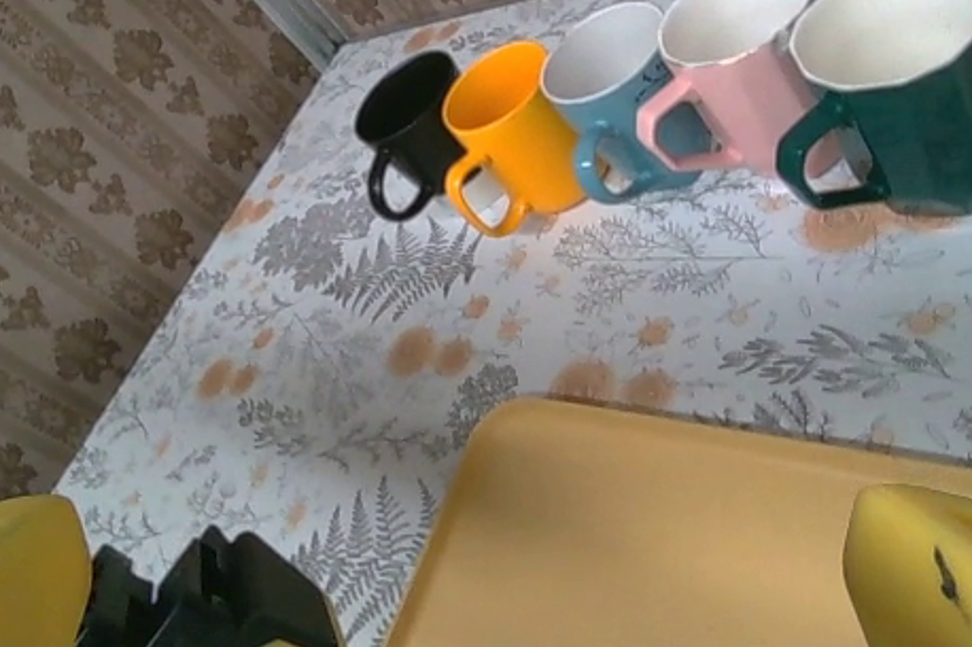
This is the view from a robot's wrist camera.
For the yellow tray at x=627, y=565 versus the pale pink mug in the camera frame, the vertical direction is down.
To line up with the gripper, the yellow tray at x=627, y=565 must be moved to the left in this image.
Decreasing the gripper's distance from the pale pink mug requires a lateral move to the right.
